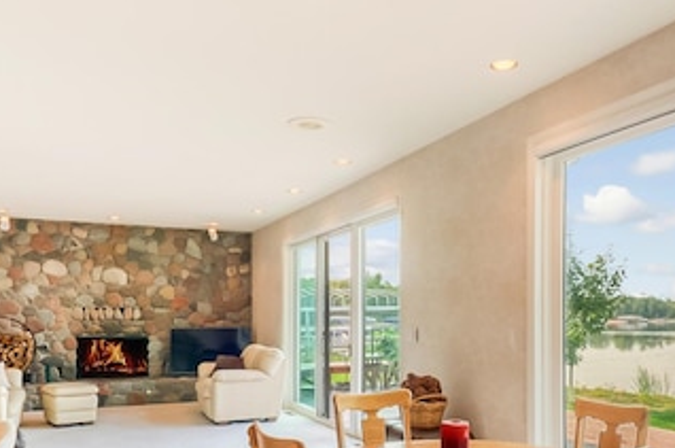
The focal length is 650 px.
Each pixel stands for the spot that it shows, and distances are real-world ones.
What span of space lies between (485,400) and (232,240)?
6.87 meters

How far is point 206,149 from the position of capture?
5.60m

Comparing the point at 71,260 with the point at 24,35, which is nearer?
the point at 24,35

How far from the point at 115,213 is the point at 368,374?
4.27 meters

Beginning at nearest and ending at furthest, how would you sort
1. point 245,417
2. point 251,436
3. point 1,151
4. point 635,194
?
1. point 251,436
2. point 635,194
3. point 1,151
4. point 245,417

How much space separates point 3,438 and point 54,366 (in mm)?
8106

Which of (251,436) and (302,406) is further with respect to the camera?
(302,406)

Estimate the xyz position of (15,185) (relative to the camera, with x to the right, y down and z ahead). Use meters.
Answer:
(-3.30, -0.35, 7.20)

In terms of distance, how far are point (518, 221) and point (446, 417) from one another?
5.15 ft

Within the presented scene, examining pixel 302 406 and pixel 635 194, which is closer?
pixel 635 194

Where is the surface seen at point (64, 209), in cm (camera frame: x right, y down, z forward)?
(-341, -14, 868)

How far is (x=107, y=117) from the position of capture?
15.6ft

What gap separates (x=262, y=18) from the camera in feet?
10.5

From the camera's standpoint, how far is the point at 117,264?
9.91 meters

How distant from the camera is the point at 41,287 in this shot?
9511 millimetres

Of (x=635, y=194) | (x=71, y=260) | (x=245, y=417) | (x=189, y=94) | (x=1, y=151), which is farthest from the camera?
(x=71, y=260)

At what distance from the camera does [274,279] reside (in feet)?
30.8

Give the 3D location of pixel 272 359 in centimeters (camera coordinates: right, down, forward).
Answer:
(-75, 162, 768)

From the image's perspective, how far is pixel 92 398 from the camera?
7641 mm

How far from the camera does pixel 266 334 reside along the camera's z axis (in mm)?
9686

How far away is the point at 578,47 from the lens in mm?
3380

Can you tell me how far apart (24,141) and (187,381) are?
507 centimetres

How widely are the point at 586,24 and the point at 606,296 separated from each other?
1.43 metres
